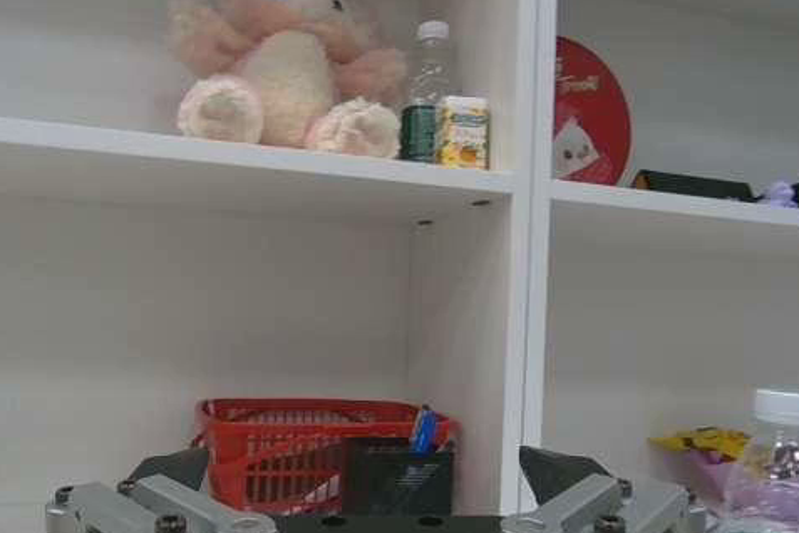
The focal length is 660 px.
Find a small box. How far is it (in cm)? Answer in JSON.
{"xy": [463, 128], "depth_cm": 61.5}
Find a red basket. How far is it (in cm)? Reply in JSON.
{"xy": [277, 446], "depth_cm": 57.5}
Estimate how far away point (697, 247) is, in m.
0.856
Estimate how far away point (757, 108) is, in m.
0.947
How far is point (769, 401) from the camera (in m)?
0.388
